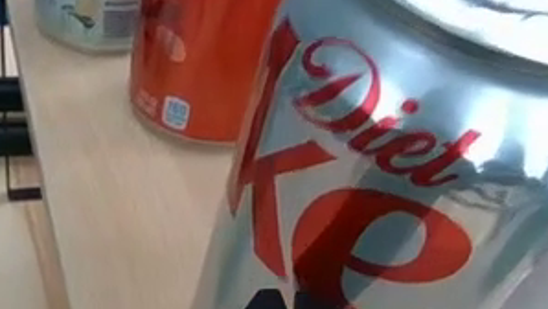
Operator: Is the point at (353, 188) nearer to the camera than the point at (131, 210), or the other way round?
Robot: point at (353, 188)
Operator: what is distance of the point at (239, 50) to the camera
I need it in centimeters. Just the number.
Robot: 22.1
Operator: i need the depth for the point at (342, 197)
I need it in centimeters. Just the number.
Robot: 10.6
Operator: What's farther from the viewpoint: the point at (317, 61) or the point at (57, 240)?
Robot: point at (57, 240)
